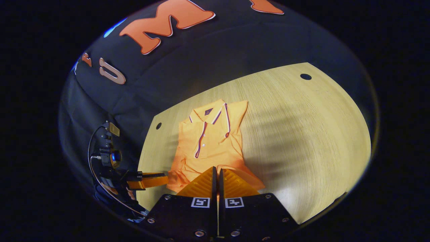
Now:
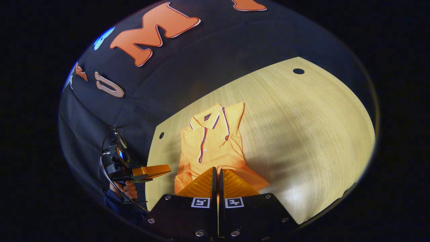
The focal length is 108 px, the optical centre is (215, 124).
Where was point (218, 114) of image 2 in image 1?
[220, 110]
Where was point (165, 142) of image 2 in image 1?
[162, 133]
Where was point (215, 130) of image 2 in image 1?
[215, 126]
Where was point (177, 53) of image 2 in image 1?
[186, 44]
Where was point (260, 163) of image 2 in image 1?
[258, 163]
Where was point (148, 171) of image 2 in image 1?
moved
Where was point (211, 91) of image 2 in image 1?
[215, 86]
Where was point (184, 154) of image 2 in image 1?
[181, 147]
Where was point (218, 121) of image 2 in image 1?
[219, 117]
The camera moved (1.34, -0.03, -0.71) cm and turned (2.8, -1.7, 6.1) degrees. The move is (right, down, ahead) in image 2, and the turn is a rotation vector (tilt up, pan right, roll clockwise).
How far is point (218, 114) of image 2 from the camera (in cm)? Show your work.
In image 1: (220, 110)
Lens distortion: small
With the camera's turn undone = (220, 110) rotated by (-2.8, 1.7, -6.1) degrees = (222, 115)
Shift in x = 222 - 218 = 4 px, too small to triangulate
Estimated depth: about 39.6 cm
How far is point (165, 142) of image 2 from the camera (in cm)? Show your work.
In image 1: (162, 133)
Lens distortion: too large to triangulate
Estimated depth: about 52.8 cm
